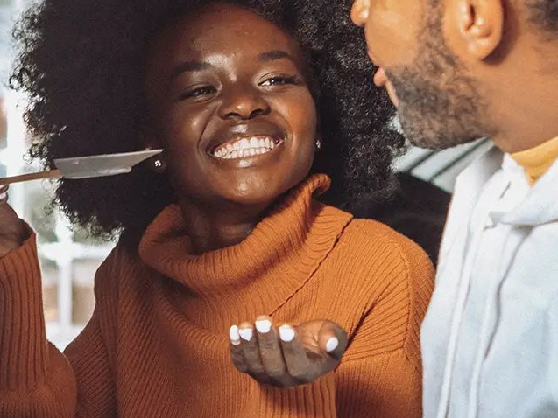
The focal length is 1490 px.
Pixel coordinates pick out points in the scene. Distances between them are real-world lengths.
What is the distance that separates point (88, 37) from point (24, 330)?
1.42 feet

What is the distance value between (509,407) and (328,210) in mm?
534

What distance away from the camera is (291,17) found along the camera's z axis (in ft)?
6.07

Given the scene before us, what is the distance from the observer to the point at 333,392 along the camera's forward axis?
1649 millimetres

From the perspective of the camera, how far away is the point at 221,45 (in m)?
1.76

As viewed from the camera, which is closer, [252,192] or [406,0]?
[406,0]

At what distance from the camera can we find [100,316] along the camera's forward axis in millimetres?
1883

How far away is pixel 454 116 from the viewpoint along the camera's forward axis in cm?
137

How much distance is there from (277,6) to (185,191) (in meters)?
0.25

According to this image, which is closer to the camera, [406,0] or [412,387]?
[406,0]

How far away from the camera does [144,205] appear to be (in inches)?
79.5

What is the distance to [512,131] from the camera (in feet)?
4.42

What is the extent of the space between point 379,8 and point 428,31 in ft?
0.19

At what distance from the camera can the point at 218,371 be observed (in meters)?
1.73

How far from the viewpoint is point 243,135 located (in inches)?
67.4

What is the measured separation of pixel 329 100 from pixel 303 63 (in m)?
0.10

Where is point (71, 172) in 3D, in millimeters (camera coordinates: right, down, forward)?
(-215, -38, 1530)

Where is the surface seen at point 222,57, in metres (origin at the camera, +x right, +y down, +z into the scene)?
(-0.07, -0.18, 1.76)

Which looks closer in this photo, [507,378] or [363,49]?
[507,378]

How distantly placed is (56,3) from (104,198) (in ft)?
0.89

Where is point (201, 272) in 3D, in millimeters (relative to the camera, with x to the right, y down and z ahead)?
(-91, 74, 1740)
